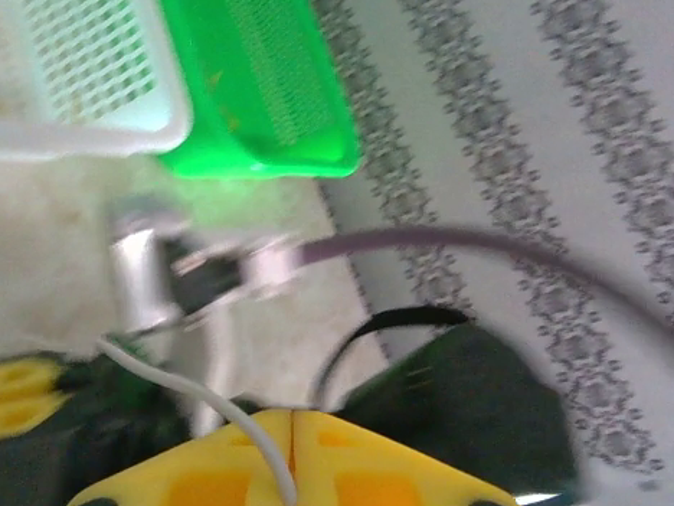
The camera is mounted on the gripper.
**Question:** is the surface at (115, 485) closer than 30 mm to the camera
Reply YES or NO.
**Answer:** NO

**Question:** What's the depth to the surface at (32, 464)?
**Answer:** 150 mm

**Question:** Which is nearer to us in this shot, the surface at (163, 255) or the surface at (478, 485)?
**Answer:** the surface at (478, 485)

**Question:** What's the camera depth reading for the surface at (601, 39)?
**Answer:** 642 mm

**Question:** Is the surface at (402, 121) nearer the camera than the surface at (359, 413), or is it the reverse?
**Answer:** the surface at (359, 413)

